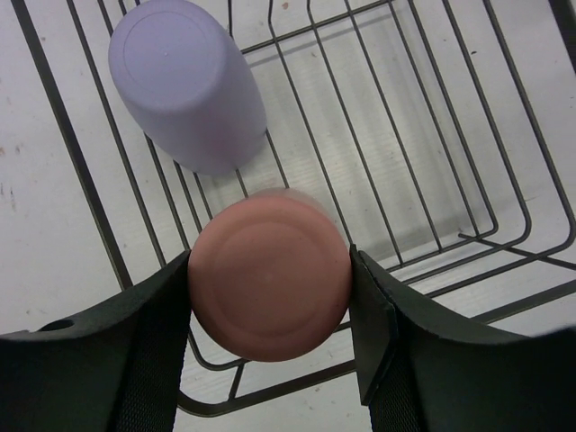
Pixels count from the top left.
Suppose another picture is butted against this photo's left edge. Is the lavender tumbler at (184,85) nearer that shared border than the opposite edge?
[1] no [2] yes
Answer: 2
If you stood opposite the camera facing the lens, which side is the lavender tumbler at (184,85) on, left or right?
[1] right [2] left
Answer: 1
